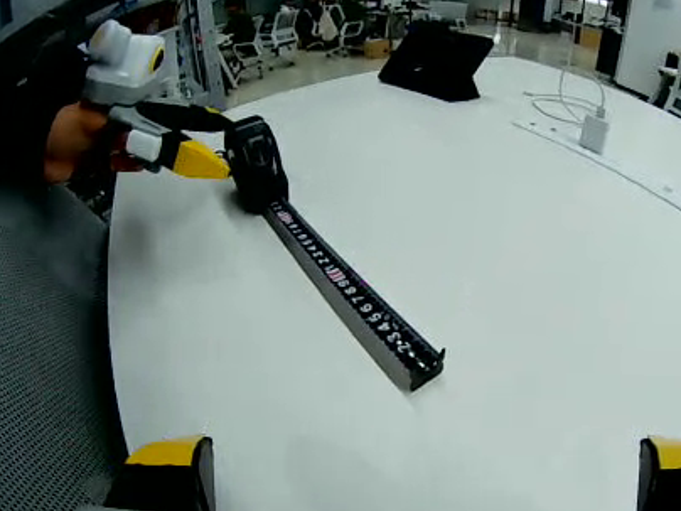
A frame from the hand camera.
| the case at pixel 255,157 camera range | 326 millimetres |
| pixel 514,365 distance to camera | 192 millimetres |
| pixel 643,338 observed depth | 182 millimetres |
